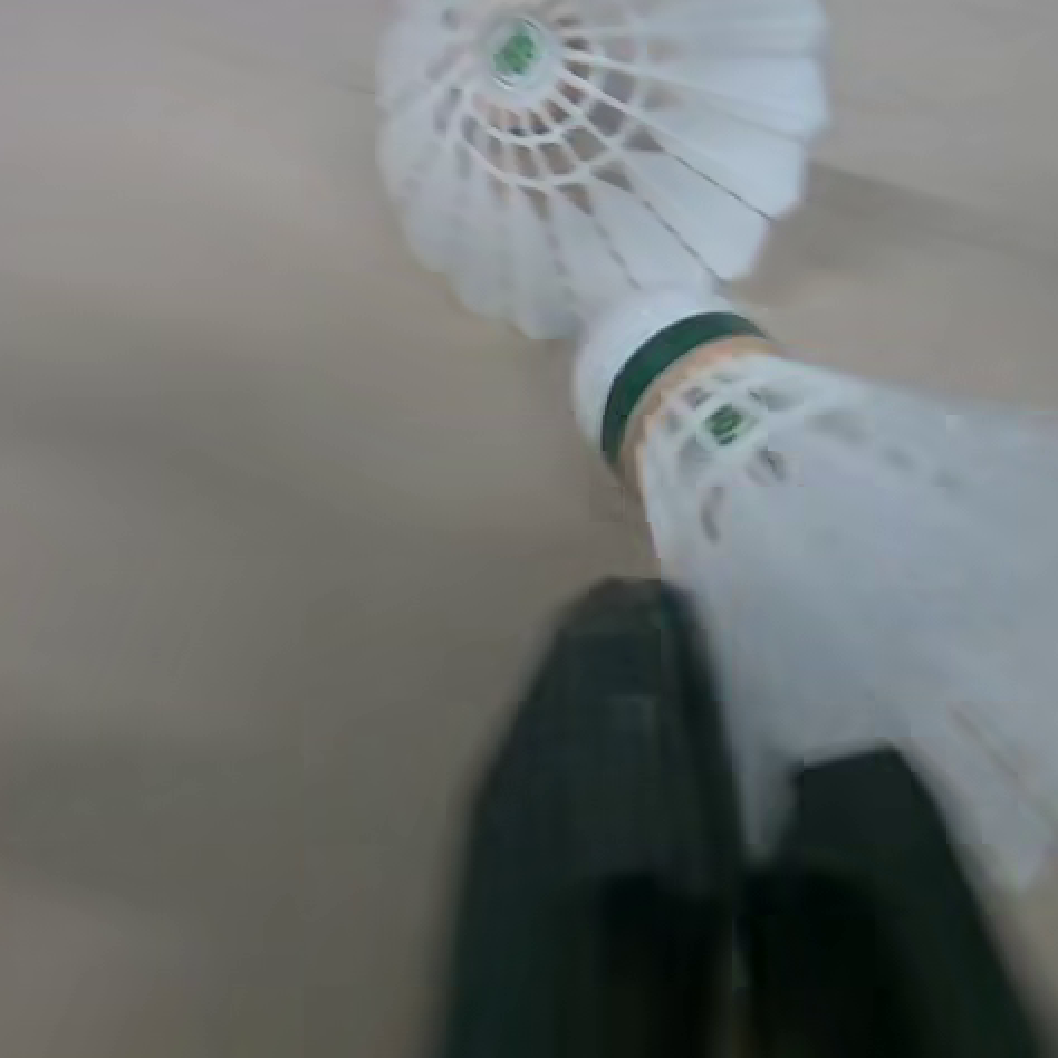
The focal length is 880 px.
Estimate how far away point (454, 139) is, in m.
0.150
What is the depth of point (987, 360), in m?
0.151
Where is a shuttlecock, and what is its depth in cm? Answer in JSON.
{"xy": [592, 143], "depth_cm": 14.7}
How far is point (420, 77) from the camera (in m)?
0.152
